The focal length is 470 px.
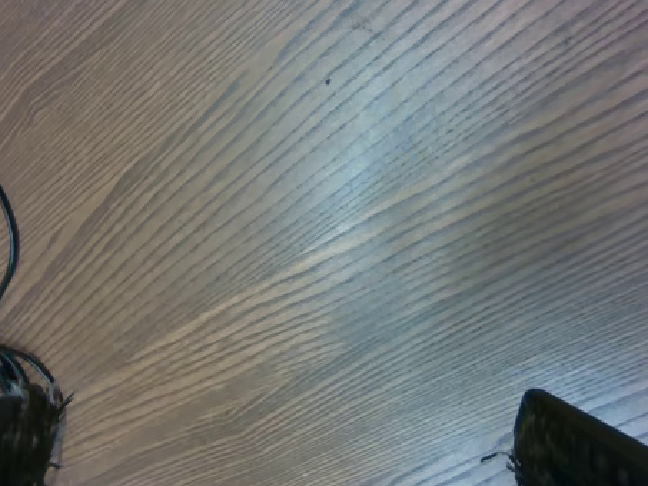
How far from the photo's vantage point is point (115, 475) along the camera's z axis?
0.39m

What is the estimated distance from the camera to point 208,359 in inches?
13.56

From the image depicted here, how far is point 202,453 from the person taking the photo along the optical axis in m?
0.36

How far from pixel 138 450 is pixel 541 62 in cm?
40.5

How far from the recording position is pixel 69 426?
394mm

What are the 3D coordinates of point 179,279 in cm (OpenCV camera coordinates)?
(-10.7, 2.7, 33.8)

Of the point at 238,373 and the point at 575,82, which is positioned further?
the point at 238,373

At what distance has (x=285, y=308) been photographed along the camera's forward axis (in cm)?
32.1

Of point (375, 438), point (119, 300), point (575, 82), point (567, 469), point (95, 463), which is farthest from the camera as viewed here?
point (95, 463)

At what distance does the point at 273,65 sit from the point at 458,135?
0.12 m

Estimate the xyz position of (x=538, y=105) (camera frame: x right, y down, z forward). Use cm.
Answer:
(11.7, -7.5, 26.0)

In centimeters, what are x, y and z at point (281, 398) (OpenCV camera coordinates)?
(-3.1, 11.2, 33.5)

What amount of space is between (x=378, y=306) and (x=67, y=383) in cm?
28.0

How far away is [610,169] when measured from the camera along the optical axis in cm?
25.8

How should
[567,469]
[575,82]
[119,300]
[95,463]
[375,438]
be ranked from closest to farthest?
[567,469] → [575,82] → [375,438] → [119,300] → [95,463]

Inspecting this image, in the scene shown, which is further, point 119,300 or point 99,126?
point 119,300

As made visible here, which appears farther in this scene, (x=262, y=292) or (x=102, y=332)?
(x=102, y=332)

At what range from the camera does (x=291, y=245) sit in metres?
0.31

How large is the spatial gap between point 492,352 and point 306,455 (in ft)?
0.50

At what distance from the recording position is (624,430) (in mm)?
281

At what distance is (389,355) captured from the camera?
308 mm

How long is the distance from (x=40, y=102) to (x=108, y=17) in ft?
0.29

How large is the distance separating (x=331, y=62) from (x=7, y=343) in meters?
0.37
